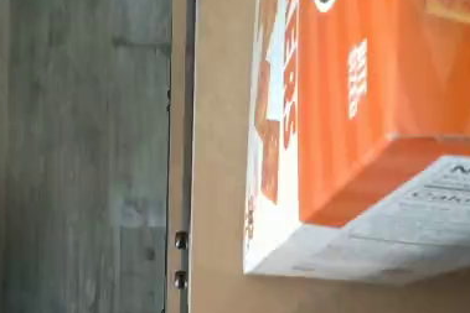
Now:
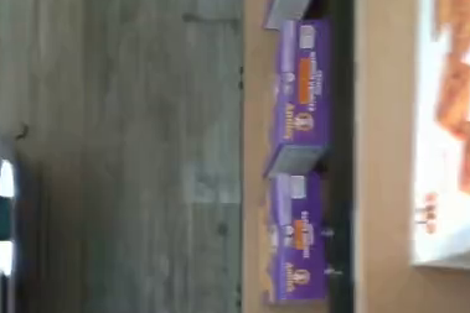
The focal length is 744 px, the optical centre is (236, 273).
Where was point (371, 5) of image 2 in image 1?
[206, 9]
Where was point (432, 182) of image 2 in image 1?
[251, 186]
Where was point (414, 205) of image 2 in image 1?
[245, 211]
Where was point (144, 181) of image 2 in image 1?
[70, 204]
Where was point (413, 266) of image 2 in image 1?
[245, 275]
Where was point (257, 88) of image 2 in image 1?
[183, 112]
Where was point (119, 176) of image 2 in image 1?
[44, 199]
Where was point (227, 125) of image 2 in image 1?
[156, 149]
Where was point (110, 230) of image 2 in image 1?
[34, 254]
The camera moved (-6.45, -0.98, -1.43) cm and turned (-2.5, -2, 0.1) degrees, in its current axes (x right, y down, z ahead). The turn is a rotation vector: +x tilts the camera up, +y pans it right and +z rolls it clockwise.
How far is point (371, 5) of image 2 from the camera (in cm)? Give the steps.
In image 1: (206, 9)
Lens distortion: small
Without the rotation = (206, 9) rotated by (2.5, 2, -0.1) degrees = (231, -28)
Shift in x = 231 - 371 = -140 px
Pixels from centre = 231 - 236 = -5 px
Depth = (focal length * move right - pixels from centre * move ahead) / shift = (744 * (-6.45) - (-5) * (-1.43)) / (-140) = (-4798.8 - 7.15) / (-140) = -4805.95 / (-140) = 34.3 cm
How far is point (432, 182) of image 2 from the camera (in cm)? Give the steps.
In image 1: (251, 186)
Lens distortion: small
Without the rotation = (251, 186) rotated by (2.5, 2, -0.1) degrees = (277, 153)
Shift in x = 277 - 432 = -155 px
Pixels from centre = 277 - 236 = 41 px
Depth = (focal length * move right - pixels from centre * move ahead) / shift = (744 * (-6.45) - 41 * (-1.43)) / (-155) = (-4798.8 - (-58.63)) / (-155) = -4740.17 / (-155) = 30.6 cm
